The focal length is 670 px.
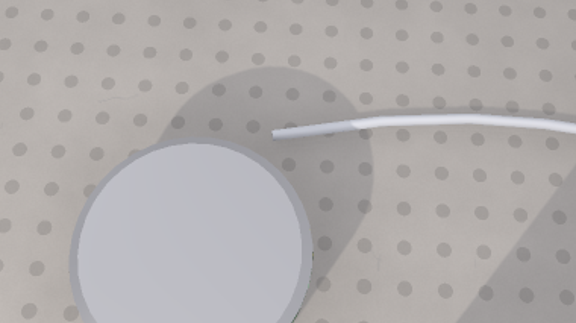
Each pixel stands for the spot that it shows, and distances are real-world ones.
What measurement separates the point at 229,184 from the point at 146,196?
0.097 ft

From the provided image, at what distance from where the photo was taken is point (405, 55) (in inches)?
11.75

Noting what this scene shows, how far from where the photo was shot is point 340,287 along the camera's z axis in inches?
10.52

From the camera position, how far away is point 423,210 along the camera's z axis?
27.7 centimetres

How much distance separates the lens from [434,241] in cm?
27.4

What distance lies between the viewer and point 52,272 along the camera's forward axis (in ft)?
0.873

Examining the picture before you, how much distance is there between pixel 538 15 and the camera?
1.005 feet

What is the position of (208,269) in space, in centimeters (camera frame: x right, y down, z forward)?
(-2.7, 3.7, 23.3)

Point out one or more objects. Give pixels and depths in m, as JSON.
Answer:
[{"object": "can", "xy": [191, 260], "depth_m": 0.234}]

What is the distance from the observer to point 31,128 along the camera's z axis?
0.284 m

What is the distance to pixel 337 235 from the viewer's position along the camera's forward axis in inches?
10.76

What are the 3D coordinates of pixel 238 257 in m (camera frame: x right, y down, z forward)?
(-0.017, 0.033, 0.235)
